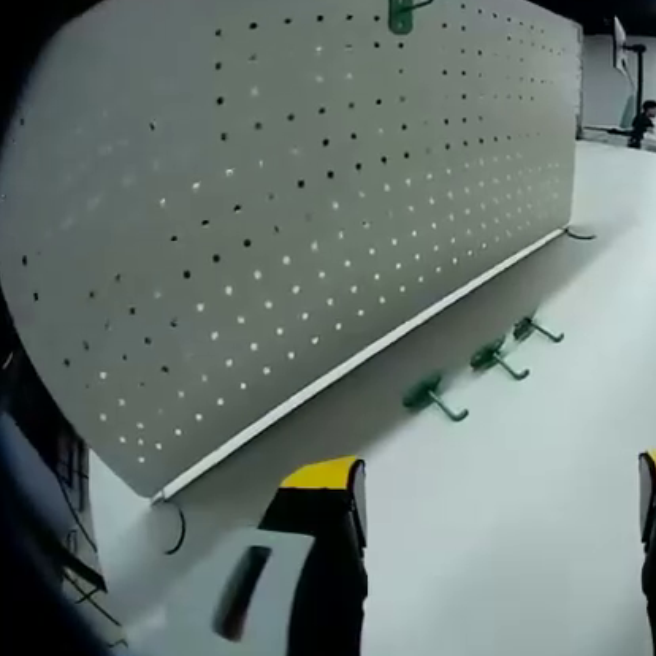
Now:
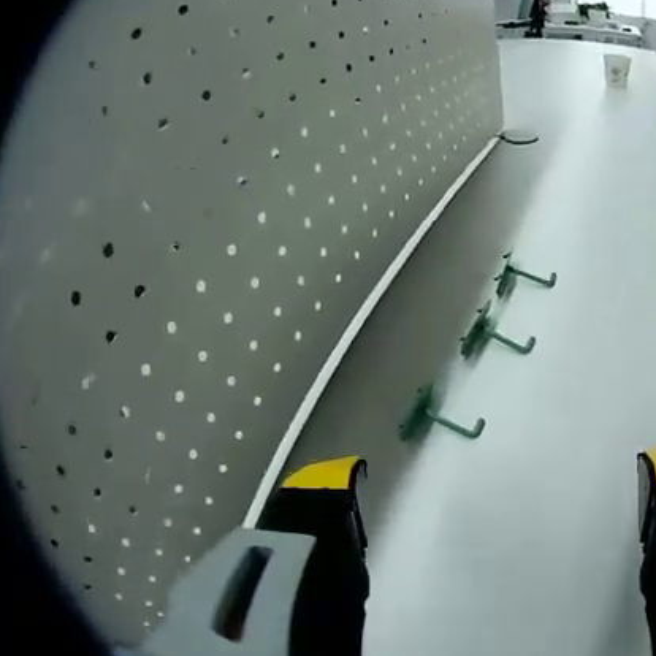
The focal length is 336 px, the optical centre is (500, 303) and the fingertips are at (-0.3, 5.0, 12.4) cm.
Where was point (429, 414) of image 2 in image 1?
[431, 395]
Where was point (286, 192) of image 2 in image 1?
[360, 225]
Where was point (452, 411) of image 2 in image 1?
[448, 399]
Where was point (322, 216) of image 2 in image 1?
[384, 250]
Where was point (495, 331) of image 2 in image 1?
[502, 360]
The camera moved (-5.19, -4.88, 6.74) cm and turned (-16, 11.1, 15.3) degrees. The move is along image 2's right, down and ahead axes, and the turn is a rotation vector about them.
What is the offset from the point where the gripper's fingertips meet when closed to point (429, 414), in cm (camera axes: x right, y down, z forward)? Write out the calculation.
Same point in image 1: (431, 395)
Lens distortion: small
Without the rotation = (431, 395) rotated by (16, -11.1, -15.3) degrees = (380, 326)
Shift in y = 326 − 414 = -88 px
Pixels from centre = 326 − 303 = 23 px
Depth = (focal length × move down − pixels from centre × move ahead) ÷ shift = (336 × (-4.88) − 23 × 6.74) ÷ (-88) = (-1639.68 − 155.02) ÷ (-88) = -1794.7 ÷ (-88) = 20.4 cm
Right of the camera ≈ -4.6 cm
Down from the camera ≈ 7.1 cm
Offset = (right, down, depth) − fingertips = (-4.6, 7.1, 20.4) − (-0.3, 5.0, 12.4) = (-4.3, 2.1, 8.0) cm
Is that point where the fingertips would close? no
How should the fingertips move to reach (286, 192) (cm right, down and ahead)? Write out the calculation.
Same point in image 1: (360, 225)
Lens distortion: too large to triangulate
Estimated depth ≈ 15.7 cm
Right of the camera ≈ -12.3 cm
Down from the camera ≈ -6.4 cm
Offset = (right, down, depth) − fingertips = (-12.3, -6.4, 15.7) − (-0.3, 5.0, 12.4) = (-12.0, -11.4, 3.3) cm
Is that point where the fingertips would close? no
